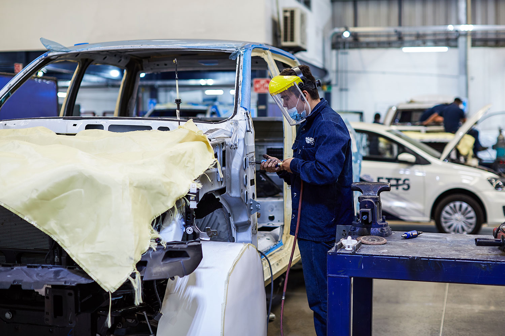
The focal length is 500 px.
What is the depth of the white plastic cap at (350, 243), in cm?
234.6
